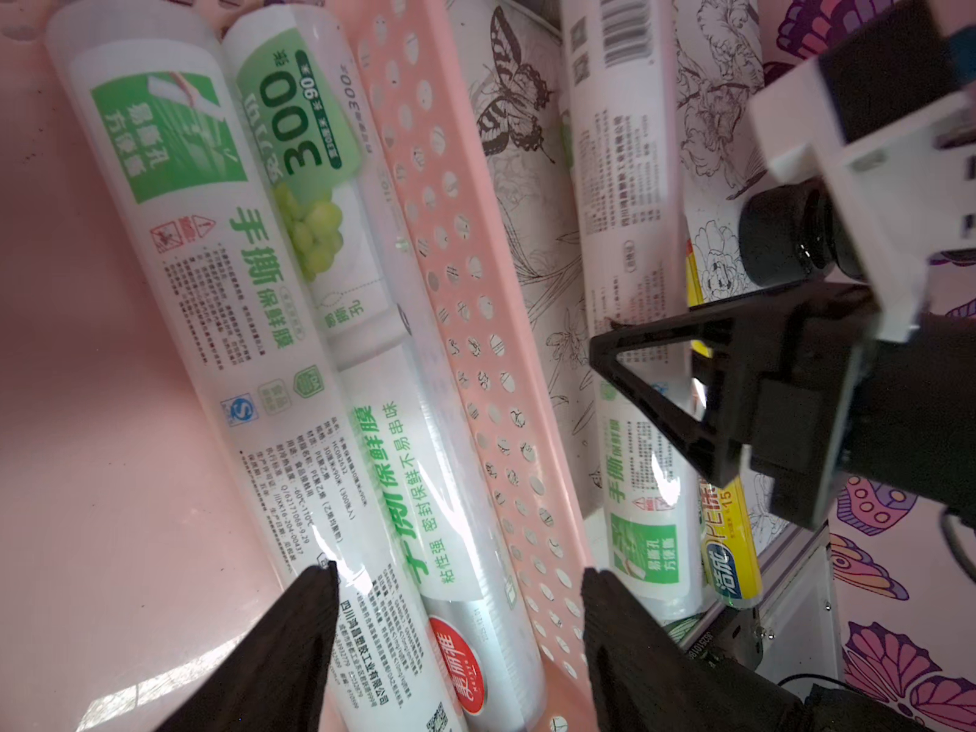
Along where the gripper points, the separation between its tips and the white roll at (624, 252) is 139 millimetres.
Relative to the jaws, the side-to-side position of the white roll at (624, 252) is 79 millimetres right.
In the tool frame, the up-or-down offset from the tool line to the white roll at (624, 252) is 41 millimetres up.
